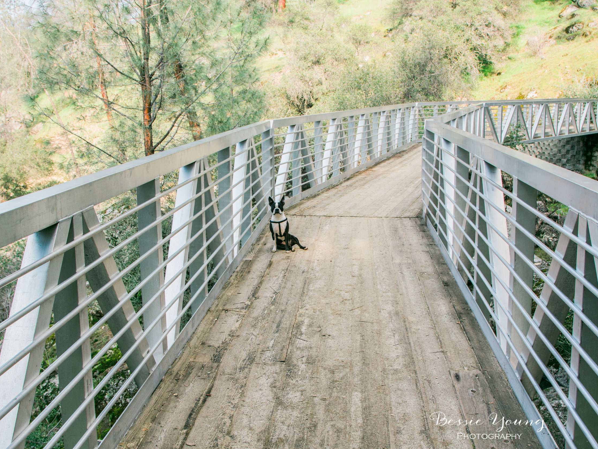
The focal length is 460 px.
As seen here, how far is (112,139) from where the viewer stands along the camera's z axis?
31.2 ft

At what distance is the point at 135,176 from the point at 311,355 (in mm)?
1298

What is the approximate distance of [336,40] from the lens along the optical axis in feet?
84.7

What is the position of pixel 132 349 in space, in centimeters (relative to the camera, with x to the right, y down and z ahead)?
(-70, 53, 195)

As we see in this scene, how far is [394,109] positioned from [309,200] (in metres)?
7.52

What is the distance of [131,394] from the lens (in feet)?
11.1

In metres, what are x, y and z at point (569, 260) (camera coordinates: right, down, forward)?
(0.94, 0.12, 1.61)

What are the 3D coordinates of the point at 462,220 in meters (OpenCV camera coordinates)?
(1.22, -0.03, 3.49)

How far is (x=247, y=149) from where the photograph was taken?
4.04 m

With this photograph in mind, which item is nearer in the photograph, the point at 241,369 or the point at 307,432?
the point at 307,432

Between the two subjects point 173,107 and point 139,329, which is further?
point 173,107

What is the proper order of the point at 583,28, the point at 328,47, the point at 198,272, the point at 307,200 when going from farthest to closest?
1. the point at 583,28
2. the point at 328,47
3. the point at 307,200
4. the point at 198,272

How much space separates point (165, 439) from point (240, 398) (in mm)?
383

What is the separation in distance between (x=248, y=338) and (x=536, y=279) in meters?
4.30

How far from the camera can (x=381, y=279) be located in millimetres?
3516

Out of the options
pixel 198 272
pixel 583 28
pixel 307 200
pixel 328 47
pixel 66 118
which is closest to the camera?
pixel 198 272

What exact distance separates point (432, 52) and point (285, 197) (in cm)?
1970

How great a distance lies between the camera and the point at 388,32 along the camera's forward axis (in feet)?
116

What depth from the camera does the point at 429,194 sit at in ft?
16.5

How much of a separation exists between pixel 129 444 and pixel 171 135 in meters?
8.78

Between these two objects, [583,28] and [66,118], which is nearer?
[66,118]

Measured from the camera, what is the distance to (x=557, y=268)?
170 centimetres

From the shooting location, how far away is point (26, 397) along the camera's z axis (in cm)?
130
